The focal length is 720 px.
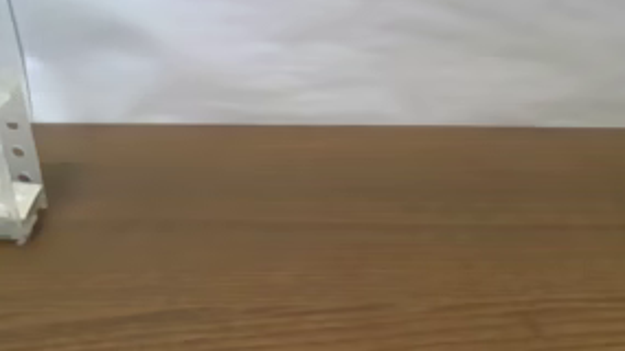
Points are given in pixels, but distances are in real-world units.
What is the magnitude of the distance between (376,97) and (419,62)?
4.8 centimetres

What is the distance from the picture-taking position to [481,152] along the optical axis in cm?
59.7

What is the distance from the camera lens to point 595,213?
50.7 centimetres

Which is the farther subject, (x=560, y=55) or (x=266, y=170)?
(x=560, y=55)

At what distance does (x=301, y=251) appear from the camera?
463mm

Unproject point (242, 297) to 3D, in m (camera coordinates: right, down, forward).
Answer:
(-0.040, 0.071, 0.420)

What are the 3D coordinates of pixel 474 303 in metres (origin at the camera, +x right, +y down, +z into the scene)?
(0.096, 0.076, 0.413)

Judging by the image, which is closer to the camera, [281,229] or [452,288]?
[452,288]

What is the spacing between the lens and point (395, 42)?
611 mm

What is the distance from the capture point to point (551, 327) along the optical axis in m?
0.39

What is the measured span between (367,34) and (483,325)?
29.8 cm

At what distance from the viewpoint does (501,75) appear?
62.5 centimetres

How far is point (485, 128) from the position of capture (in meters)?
0.64

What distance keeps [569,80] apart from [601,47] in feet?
0.13

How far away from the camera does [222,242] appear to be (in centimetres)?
47.5

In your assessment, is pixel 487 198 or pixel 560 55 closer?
pixel 487 198

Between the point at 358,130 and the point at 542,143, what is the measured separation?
16.1cm

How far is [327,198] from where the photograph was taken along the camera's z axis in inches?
20.71

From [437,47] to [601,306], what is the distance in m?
0.28

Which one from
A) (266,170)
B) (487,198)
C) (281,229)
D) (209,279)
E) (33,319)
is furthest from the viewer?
(266,170)

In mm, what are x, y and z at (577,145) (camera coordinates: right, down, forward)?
(233, -26, 612)

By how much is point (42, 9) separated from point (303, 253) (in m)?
0.30

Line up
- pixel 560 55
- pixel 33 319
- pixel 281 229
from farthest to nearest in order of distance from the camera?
pixel 560 55 → pixel 281 229 → pixel 33 319
